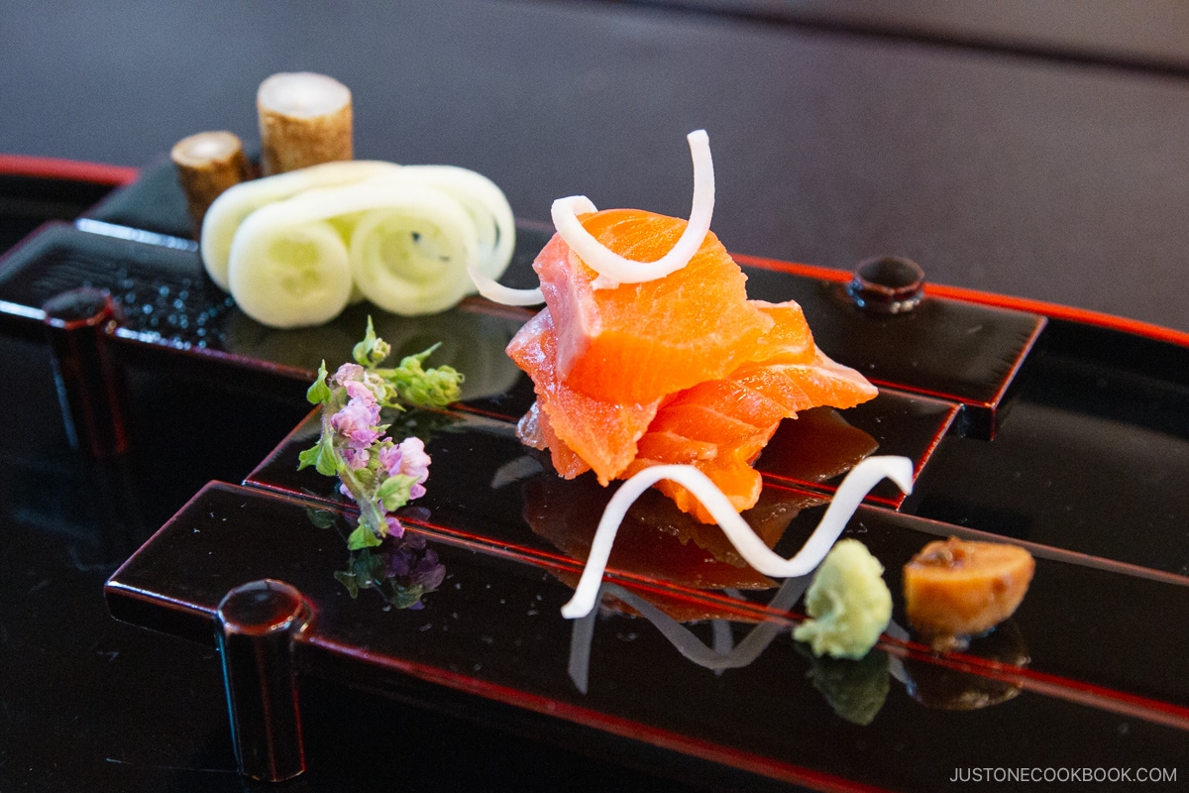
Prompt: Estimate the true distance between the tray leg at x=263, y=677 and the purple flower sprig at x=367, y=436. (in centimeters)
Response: about 4.2 centimeters

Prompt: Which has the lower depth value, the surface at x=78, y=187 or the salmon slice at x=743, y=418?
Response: the salmon slice at x=743, y=418

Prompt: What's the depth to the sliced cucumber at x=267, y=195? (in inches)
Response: about 14.7 inches

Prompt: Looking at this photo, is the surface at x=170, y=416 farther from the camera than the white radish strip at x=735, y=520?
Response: yes

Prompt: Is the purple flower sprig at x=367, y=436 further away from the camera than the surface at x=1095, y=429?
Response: no

